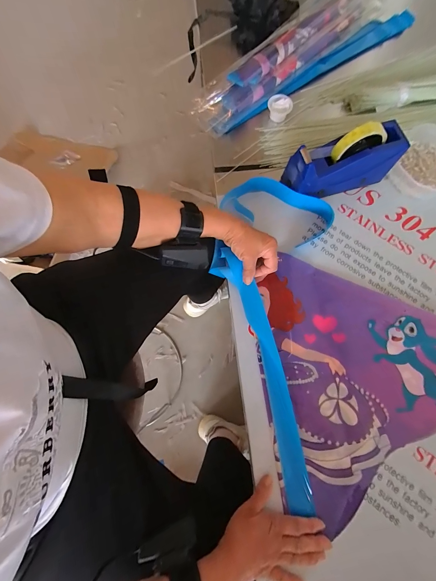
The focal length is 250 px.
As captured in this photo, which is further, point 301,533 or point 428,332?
point 428,332

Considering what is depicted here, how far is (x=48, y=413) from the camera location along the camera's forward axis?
0.691 feet

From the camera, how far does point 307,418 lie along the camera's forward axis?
409mm

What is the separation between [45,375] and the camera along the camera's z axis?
0.213m

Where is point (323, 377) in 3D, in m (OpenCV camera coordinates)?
(0.183, 0.151, 0.427)

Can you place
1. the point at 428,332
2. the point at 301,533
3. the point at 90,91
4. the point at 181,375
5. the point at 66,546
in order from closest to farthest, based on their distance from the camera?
the point at 66,546 → the point at 301,533 → the point at 428,332 → the point at 181,375 → the point at 90,91

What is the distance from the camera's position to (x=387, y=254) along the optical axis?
487 millimetres

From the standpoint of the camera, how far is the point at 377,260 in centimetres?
48.3

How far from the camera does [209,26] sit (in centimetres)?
60.6

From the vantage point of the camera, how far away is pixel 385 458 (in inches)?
15.57

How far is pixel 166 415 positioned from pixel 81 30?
1650 mm

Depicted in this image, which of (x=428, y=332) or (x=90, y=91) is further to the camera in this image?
(x=90, y=91)

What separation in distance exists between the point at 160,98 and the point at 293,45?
0.781 metres

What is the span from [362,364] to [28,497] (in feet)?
1.534

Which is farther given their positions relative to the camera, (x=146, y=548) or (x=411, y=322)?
(x=411, y=322)

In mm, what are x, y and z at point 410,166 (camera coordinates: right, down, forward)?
(402, -260, 515)

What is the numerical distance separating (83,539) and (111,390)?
0.178 m

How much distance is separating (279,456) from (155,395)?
517 mm

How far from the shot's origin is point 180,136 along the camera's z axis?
42.29 inches

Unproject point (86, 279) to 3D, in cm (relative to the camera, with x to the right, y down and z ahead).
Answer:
(-20.5, -1.7, 38.3)

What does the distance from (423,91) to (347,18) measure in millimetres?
270

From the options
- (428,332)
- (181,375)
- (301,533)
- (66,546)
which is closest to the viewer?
(66,546)

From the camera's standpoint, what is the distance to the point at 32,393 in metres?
0.194
